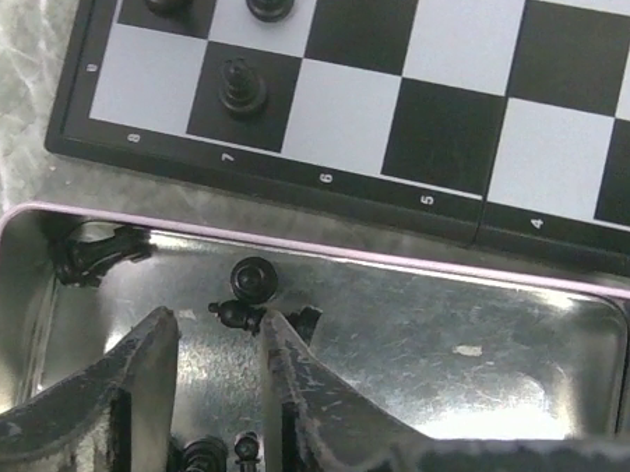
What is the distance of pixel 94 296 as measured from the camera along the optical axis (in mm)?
200

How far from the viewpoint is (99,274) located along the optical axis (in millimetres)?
200

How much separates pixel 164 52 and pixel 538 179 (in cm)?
12.4

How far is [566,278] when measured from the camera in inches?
7.68

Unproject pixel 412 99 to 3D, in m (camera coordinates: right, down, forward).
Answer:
(0.030, -0.042, 0.194)

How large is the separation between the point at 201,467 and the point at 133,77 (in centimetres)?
13.0

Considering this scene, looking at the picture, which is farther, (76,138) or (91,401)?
(76,138)

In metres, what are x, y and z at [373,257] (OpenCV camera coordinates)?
(0.014, 0.006, 0.156)

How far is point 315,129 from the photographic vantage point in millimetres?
193

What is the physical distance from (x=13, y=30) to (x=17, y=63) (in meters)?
0.013

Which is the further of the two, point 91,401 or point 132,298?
point 132,298

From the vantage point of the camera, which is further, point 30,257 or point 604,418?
point 604,418

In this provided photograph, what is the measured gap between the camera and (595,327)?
0.665 ft

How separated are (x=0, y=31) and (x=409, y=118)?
0.495 ft

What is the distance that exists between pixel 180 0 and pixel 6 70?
0.241 ft

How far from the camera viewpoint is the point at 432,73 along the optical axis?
7.67 inches

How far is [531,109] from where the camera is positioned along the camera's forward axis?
0.194m

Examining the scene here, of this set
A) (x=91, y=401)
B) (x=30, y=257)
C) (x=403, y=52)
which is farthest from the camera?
(x=403, y=52)

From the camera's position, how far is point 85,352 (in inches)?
7.82

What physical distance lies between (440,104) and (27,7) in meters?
0.152

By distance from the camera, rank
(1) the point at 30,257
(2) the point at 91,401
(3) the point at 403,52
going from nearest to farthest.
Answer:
1. (2) the point at 91,401
2. (1) the point at 30,257
3. (3) the point at 403,52

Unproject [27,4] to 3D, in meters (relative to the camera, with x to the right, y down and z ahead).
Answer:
(-0.106, -0.085, 0.213)

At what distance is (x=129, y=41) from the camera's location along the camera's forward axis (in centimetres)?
19.5
